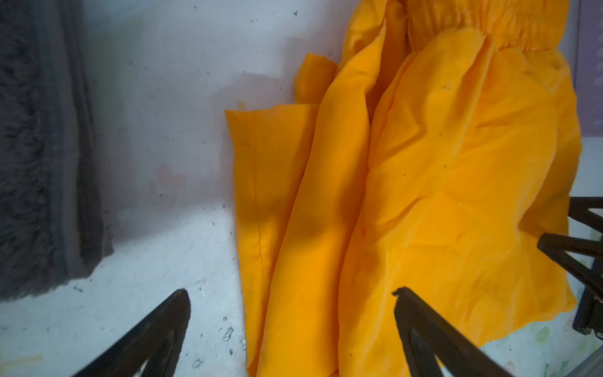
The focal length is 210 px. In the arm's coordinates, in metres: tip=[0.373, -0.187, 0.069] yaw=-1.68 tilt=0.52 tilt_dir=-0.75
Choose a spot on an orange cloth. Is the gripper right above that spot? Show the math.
Orange cloth: pixel (403, 181)
Where the gripper would land: (272, 267)
Gap right in the picture ≈ 0.063 m
Gap up in the picture ≈ 0.049 m
Picture right, in the arm's axes = (cos(yaw), sin(yaw)) = (cos(-1.68), sin(-1.68)) = (-0.109, -0.994)
Picture up, in the arm's axes = (-sin(yaw), cos(yaw)) = (0.994, -0.109)
Move = gap right × picture right + gap up × picture up = 0.063 × (-0.109, -0.994) + 0.049 × (0.994, -0.109) = (0.042, -0.068) m
New position = tip + move = (0.373, -0.187) + (0.042, -0.068) = (0.415, -0.255) m
Distance to move = √(0.042² + (-0.068)²) = 0.080 m
Lined up (within 0.02 m)? 0.080 ≥ 0.02, so no
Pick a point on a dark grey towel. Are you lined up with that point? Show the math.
Dark grey towel: pixel (55, 244)
Where the gripper would land: (272, 267)
Gap right in the picture ≈ -0.090 m
Gap up in the picture ≈ 0.028 m
Picture right, in the arm's axes = (cos(yaw), sin(yaw)) = (cos(-1.68), sin(-1.68)) = (-0.109, -0.994)
Picture up, in the arm's axes = (-sin(yaw), cos(yaw)) = (0.994, -0.109)
Move = gap right × picture right + gap up × picture up = -0.090 × (-0.109, -0.994) + 0.028 × (0.994, -0.109) = (0.038, 0.086) m
New position = tip + move = (0.373, -0.187) + (0.038, 0.086) = (0.411, -0.101) m
Distance to move = √(0.038² + 0.086²) = 0.094 m
Lined up (within 0.02 m)? 0.094 ≥ 0.02, so no
